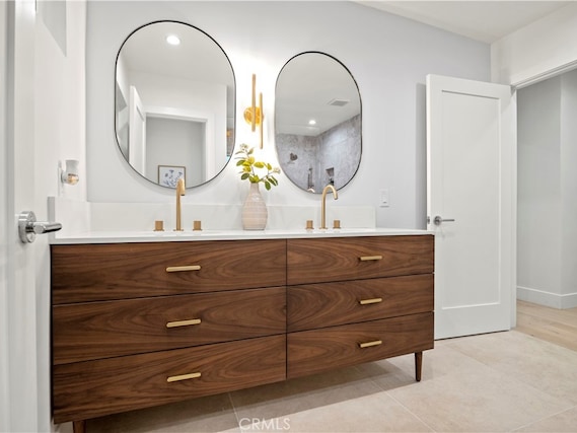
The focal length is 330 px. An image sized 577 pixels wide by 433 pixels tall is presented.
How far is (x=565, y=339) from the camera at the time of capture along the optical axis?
2448 mm

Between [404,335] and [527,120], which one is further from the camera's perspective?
[527,120]

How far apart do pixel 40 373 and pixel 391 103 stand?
250 centimetres

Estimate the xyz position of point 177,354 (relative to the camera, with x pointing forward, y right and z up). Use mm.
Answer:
(1287, -435, -541)

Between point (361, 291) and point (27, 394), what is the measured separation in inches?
51.1

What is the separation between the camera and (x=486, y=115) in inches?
102

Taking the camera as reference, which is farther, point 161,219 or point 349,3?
point 349,3

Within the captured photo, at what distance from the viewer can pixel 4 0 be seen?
23.4 inches

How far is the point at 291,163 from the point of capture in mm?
2147

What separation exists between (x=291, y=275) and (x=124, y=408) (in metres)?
0.81

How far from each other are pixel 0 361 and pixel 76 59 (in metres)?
1.48

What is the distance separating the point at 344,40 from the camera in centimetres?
232

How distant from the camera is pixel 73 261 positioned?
1143 millimetres

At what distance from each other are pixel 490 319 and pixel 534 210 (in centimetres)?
163

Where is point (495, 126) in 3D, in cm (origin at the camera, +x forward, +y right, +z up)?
(262, 162, 71)

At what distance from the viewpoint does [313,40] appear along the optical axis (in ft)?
7.32

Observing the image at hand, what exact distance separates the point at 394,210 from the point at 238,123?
50.9 inches

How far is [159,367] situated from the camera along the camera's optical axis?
126cm

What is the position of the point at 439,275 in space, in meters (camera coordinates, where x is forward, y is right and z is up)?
(2.44, 1.11, -0.43)

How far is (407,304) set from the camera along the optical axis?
5.72 feet

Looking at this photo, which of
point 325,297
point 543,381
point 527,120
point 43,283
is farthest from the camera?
point 527,120

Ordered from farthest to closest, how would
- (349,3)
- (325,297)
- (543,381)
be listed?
1. (349,3)
2. (543,381)
3. (325,297)

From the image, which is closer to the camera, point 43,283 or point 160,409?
point 43,283
